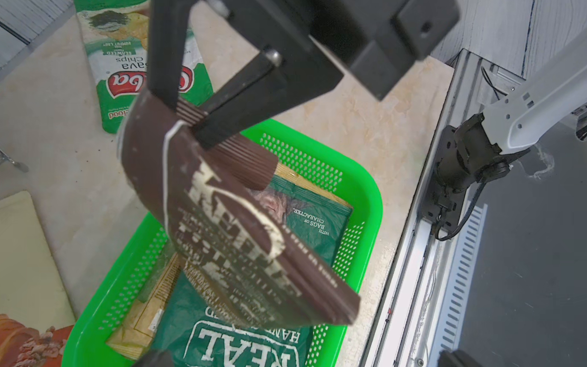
### Checking: how far is the spot at (72, 127) from my camera right now?
46.0 centimeters

### Say the depth of the spot at (560, 191).
55.0 centimeters

### Which of the two, the spot at (443, 225) or the spot at (288, 219), is further from the camera?
the spot at (443, 225)

### Which of the spot at (116, 182) and the spot at (478, 7) is at the greater distance from the camera?
the spot at (478, 7)

### In this photo, does the spot at (59, 276) lie less than 70 centimeters from the point the shot was taken from? True or false?
true

